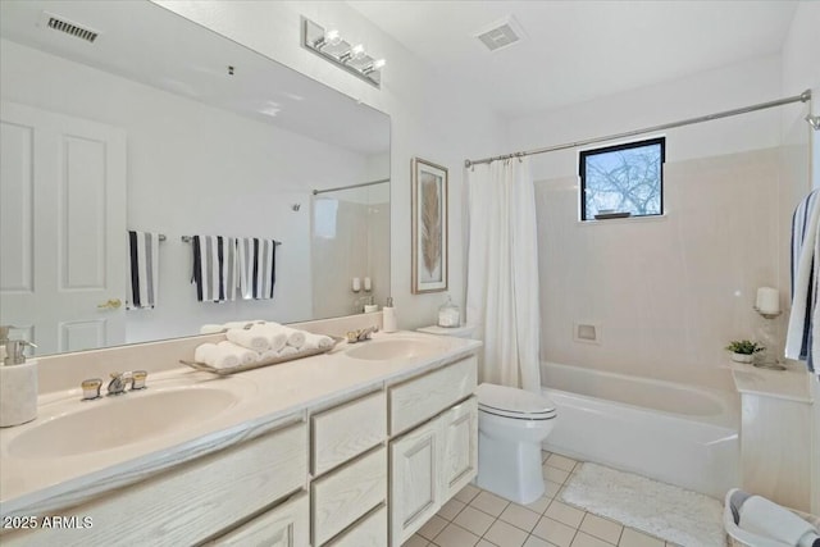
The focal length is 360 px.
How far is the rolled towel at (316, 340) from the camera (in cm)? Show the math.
Edges: (304, 340), (335, 345)
True size: about 12.1 cm
Size in pixels = sqrt((335 - 304)^2 + (345 - 340)^2) = 31 px
Depth = focal length * true size / size in pixels = 360 * 12.1 / 31 = 140.5 cm
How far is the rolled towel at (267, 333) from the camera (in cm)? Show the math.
Edges: (250, 331), (284, 331)
True size: about 12.2 cm
Size in pixels = 284 - 250 = 34 px
Depth = focal length * true size / size in pixels = 360 * 12.2 / 34 = 129.2 cm
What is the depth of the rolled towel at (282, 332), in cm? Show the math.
Edges: (264, 332), (305, 333)
True size: about 15.5 cm
Size in pixels = sqrt((305 - 264)^2 + (333 - 332)^2) = 41 px
Depth = focal length * true size / size in pixels = 360 * 15.5 / 41 = 136.1 cm
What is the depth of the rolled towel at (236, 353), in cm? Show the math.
Edges: (223, 356), (259, 356)
True size: about 11.8 cm
Size in pixels = 259 - 223 = 36 px
Depth = focal length * true size / size in pixels = 360 * 11.8 / 36 = 118.0 cm
